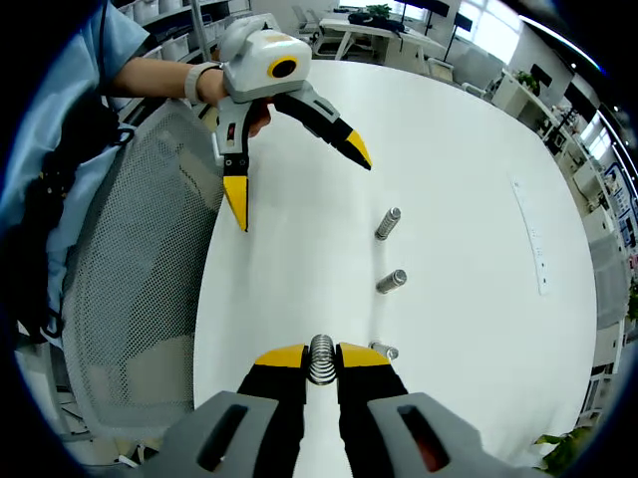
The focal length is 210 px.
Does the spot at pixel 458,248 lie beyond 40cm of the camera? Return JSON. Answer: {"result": false}
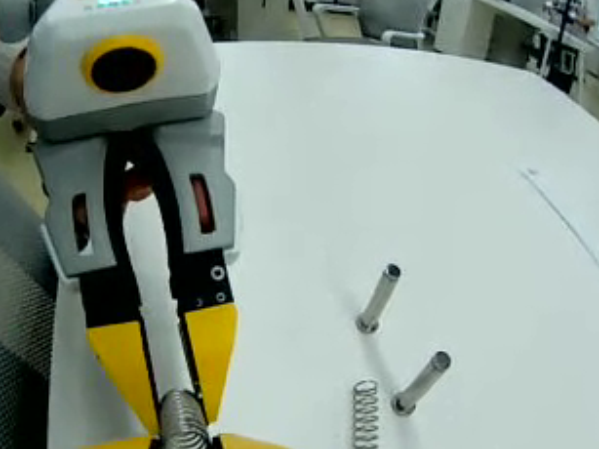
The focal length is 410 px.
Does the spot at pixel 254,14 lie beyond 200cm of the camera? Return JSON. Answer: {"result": true}
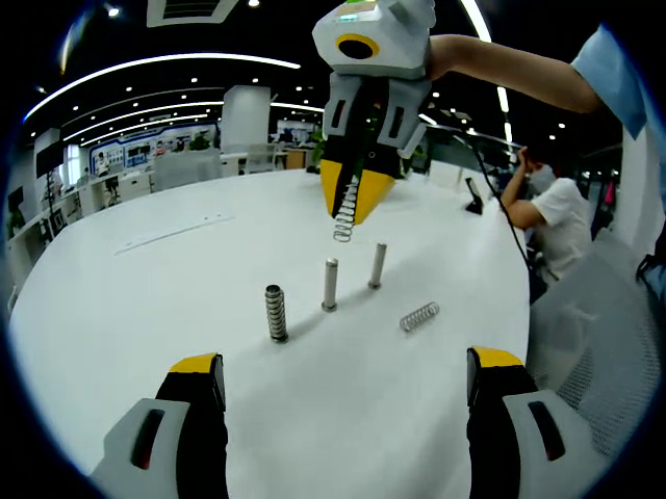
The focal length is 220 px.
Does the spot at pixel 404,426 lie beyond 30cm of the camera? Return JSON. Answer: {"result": false}
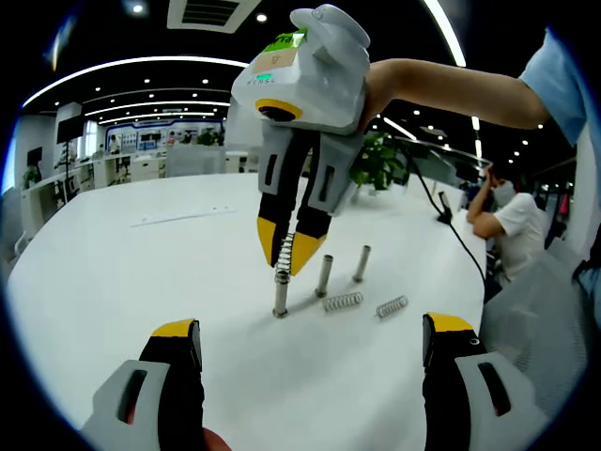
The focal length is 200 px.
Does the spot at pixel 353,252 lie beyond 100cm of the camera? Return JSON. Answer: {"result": false}
